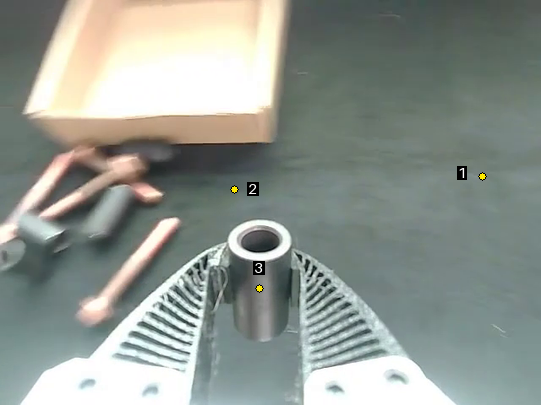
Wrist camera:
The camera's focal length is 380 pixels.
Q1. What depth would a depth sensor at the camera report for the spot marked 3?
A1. 4.5 inches

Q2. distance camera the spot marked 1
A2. 9.8 inches

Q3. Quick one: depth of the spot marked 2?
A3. 10.7 inches

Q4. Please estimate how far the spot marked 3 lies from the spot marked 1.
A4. 7.8 inches

